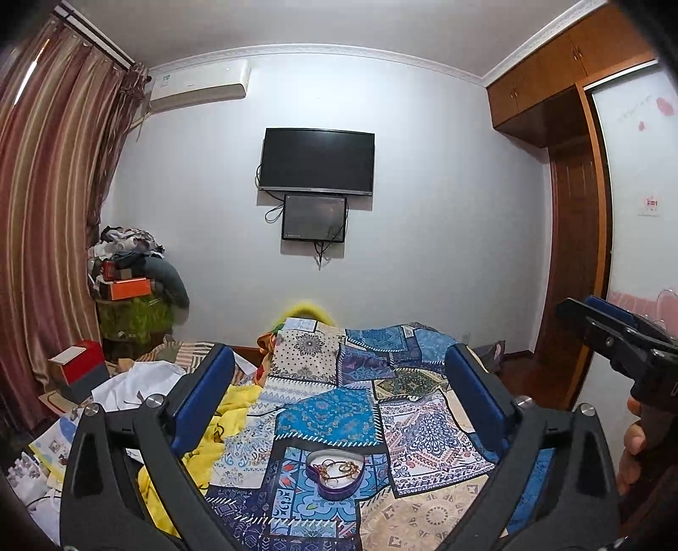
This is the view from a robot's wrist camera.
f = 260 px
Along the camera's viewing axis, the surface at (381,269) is 175.7 cm out.
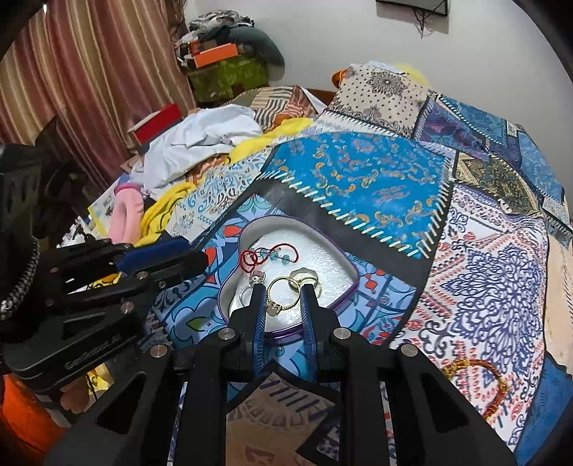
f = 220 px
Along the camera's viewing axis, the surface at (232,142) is 63.2 cm out.
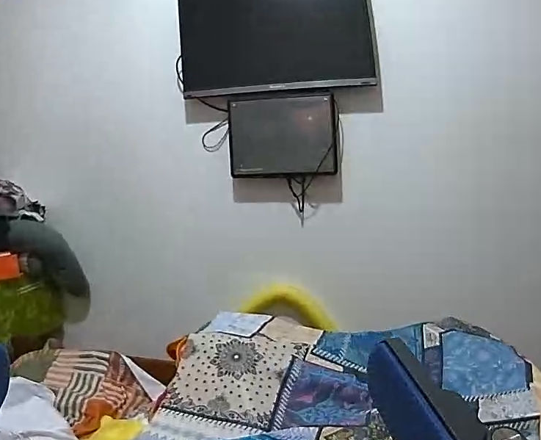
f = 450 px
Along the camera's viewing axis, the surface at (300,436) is 68.5 cm out.
